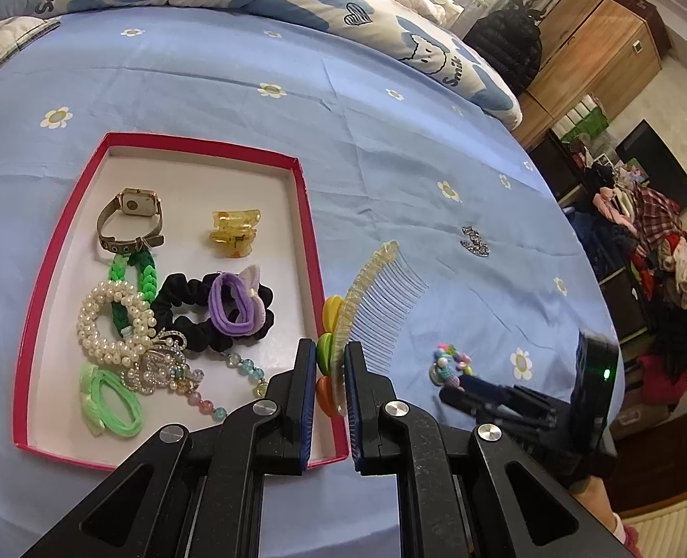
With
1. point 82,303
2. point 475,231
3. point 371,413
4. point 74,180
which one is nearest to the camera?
point 371,413

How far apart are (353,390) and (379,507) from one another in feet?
0.535

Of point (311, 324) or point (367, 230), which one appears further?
point (367, 230)

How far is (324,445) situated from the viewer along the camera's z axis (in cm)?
18.8

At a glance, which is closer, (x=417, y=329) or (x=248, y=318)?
(x=248, y=318)

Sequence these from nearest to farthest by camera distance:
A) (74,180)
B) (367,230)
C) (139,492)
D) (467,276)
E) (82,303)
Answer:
(139,492)
(82,303)
(74,180)
(367,230)
(467,276)

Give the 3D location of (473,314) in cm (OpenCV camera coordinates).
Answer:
(15.8, 4.3, 34.5)

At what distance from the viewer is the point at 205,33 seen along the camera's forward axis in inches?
16.43

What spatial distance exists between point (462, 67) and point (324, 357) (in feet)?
3.677

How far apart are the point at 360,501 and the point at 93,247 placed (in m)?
0.279

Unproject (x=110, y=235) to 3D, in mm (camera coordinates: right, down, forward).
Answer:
(-188, -35, 192)

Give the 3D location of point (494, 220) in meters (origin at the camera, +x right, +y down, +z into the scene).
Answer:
(0.282, -0.106, 0.512)

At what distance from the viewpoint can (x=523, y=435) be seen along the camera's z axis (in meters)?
0.166

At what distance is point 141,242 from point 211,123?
0.203 meters

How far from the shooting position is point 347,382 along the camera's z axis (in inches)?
3.86

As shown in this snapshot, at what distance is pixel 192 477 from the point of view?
0.059m

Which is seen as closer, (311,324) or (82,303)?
(82,303)

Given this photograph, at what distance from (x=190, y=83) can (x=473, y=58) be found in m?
1.092

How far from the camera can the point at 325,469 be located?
18.3cm

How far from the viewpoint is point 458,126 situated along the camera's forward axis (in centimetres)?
70.6

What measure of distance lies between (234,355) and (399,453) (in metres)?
0.154

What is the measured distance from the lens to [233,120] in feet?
1.069

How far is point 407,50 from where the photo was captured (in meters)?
0.720
